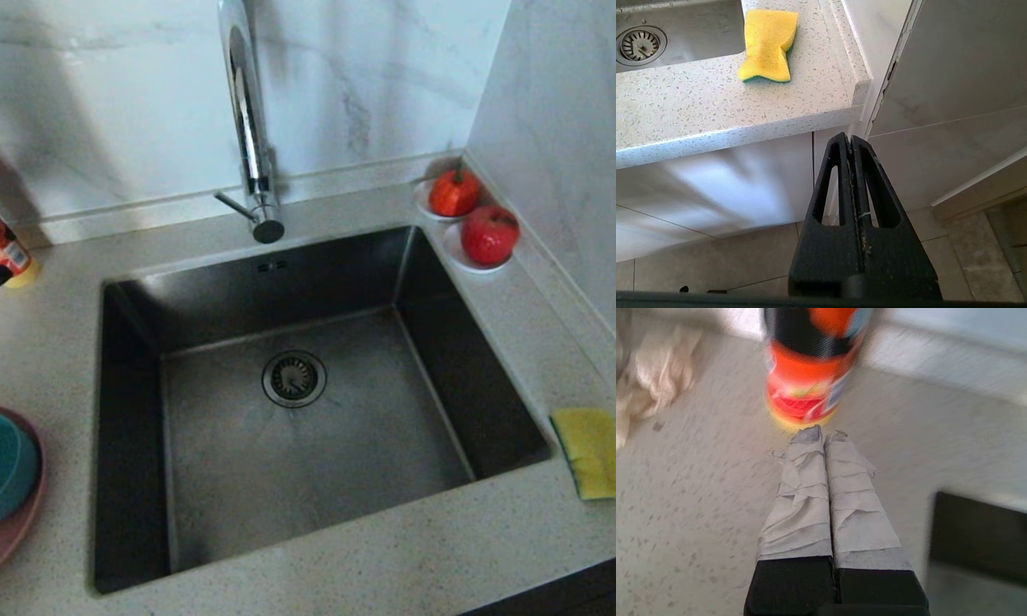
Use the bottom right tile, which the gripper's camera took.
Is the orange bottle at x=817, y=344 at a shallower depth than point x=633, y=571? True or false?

true

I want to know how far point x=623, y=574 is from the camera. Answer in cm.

About 21.0 cm from the camera.

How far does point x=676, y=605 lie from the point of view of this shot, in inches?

I'd say 8.2 in.

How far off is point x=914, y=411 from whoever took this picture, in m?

Estimated at 0.290 m.

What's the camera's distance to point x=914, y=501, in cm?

I'd say 26.0 cm.

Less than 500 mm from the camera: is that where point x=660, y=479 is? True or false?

true

